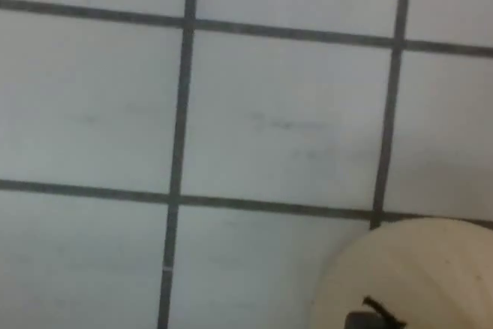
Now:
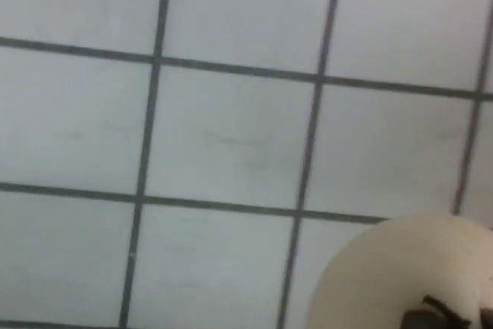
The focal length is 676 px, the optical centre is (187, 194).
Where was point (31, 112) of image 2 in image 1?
[36, 92]
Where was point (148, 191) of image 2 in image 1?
[184, 190]
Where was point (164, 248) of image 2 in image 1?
[204, 259]
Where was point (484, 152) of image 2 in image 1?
out of view
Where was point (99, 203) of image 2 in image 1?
[123, 205]
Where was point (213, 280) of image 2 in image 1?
[265, 298]
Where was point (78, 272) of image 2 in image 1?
[98, 289]
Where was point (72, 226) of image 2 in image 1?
[90, 233]
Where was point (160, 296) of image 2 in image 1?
[200, 318]
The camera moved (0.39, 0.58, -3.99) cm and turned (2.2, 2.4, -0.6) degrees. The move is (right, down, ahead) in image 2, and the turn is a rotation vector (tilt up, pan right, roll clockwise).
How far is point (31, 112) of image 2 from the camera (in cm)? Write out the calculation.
Match in image 1: (36, 92)
Lens distortion: small
With the camera's turn undone = (36, 92) rotated by (-2.2, -2.4, 0.6) degrees = (8, 116)
Disparity in x = 8 - 31 = -23 px
Pixels from centre = 8 - 187 = -179 px
Depth = (focal length * move right - pixels from centre * move ahead) / disparity = (676 * 0.39 - (-179) * (-3.99)) / (-23) = (263.64 - 714.21) / (-23) = -450.57 / (-23) = 19.6 cm
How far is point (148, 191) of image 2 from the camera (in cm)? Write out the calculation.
Match in image 1: (184, 190)
Lens distortion: small
With the camera's turn undone = (184, 190) rotated by (-2.2, -2.4, 0.6) degrees = (156, 216)
Disparity in y = 216 - 191 = 25 px
Pixels from centre = 216 - 194 = 22 px
Depth = (focal length * move down - pixels from centre * move ahead) / disparity = (676 * 0.58 - 22 * (-3.99)) / 25 = (392.08 - (-87.78)) / 25 = 479.86 / 25 = 19.2 cm
